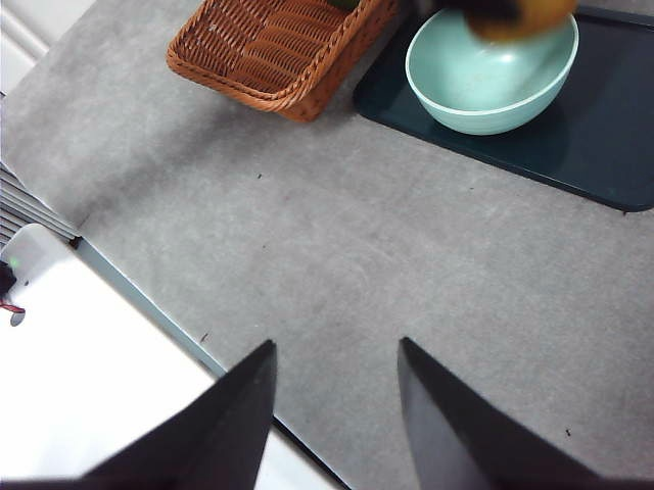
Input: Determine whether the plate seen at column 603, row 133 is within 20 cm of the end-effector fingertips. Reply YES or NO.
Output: NO
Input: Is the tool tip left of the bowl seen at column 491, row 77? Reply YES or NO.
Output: YES
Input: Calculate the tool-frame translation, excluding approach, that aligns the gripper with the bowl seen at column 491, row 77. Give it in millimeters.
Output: 131 mm right, 62 mm up
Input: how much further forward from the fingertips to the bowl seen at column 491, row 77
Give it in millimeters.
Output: around 311 mm
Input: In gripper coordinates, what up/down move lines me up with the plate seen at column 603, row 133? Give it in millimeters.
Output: 25 mm up
